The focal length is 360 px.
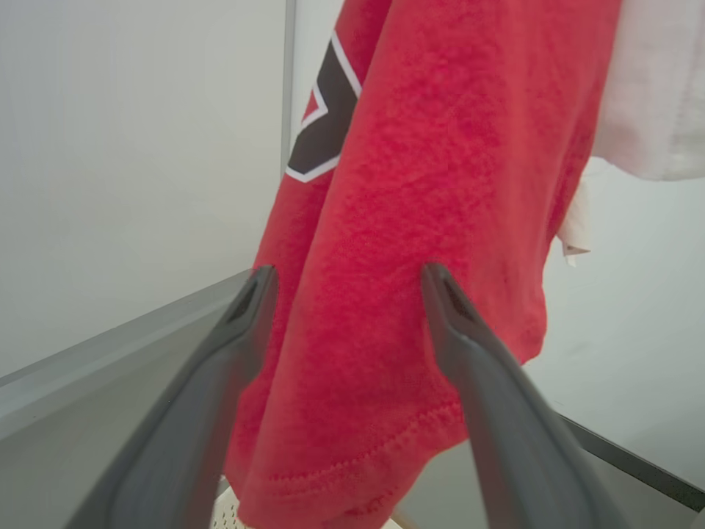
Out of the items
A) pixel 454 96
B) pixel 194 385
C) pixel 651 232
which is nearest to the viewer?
pixel 194 385

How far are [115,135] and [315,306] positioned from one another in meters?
0.659

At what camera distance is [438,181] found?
0.113 meters

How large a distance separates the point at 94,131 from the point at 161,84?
6.04 inches

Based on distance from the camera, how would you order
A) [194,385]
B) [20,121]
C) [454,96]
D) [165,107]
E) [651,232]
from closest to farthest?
[194,385]
[454,96]
[20,121]
[651,232]
[165,107]

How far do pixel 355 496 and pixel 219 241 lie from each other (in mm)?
809

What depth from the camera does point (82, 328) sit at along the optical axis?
2.092 feet

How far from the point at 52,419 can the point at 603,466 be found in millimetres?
998

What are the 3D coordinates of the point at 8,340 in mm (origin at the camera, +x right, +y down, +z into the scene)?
(-552, 120, 533)

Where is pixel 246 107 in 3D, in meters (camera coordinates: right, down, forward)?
(-0.232, -0.341, 0.810)

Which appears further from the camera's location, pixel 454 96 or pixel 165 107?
pixel 165 107

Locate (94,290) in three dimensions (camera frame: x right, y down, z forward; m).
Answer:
(-0.473, 0.047, 0.636)

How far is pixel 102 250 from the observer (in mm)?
628

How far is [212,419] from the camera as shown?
6.6cm

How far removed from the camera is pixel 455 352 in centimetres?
8.4

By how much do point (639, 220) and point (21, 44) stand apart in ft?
2.937

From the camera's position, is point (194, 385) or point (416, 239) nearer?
point (194, 385)

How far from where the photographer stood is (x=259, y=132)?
2.828ft

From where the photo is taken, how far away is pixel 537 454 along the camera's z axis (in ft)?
0.200

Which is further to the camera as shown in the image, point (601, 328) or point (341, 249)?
point (601, 328)

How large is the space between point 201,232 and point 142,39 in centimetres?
36.1

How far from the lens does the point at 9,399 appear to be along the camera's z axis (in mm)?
521

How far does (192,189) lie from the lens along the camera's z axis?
2.468ft
